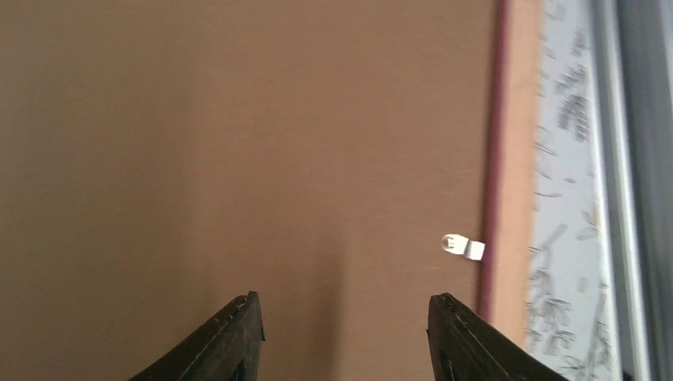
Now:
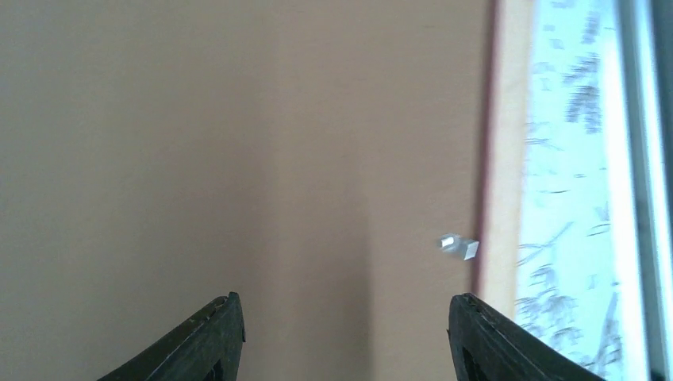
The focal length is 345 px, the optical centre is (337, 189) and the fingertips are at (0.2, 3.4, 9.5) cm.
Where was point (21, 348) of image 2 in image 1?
out of view
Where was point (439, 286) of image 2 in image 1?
[445, 288]
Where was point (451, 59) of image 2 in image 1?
[459, 55]
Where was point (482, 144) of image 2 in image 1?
[489, 143]
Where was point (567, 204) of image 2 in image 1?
[560, 207]
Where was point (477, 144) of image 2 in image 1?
[483, 143]
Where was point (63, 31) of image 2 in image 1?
out of view
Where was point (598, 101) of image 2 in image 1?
[584, 110]
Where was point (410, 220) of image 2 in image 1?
[416, 217]
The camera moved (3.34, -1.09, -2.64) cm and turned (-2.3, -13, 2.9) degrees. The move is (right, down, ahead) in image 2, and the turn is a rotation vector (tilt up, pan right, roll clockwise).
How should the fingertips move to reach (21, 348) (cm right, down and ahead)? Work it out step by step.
In image 1: out of view, so can't triangulate
Depth: about 19.0 cm
Right of the camera: about -17.7 cm
Down from the camera: about 8.8 cm
Offset = (right, down, depth) - fingertips = (-17.7, 8.8, 19.0) - (0.2, 3.4, 9.5) = (-17.9, 5.4, 9.5) cm
Between the fingers? no
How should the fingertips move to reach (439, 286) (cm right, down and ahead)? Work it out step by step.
In image 1: (445, 288)
Lens distortion: small
Corrected for the turn = (445, 288) rotated by (2.3, 13, -2.9) degrees = (543, 275)
Parallax in x = 543 - 439 = 104 px
Pixels from centre = 543 - 337 = 206 px
Depth = (focal length * move right - pixels from centre * move ahead) / parallax = (345 * 3.34 - 206 * (-2.64)) / 104 = (1152.3 - (-543.84)) / 104 = 1696.14 / 104 = 16.3 cm
Right of the camera = (x - centre x) * depth / focal length = (439 - 337) * 16.3 / 345 = 4.8 cm
Down from the camera = (y - centre y) * depth / focal length = (286 - 189) * 16.3 / 345 = 4.6 cm
Offset = (right, down, depth) - fingertips = (4.8, 4.6, 16.3) - (0.2, 3.4, 9.5) = (4.6, 1.2, 6.8) cm
Between the fingers? no
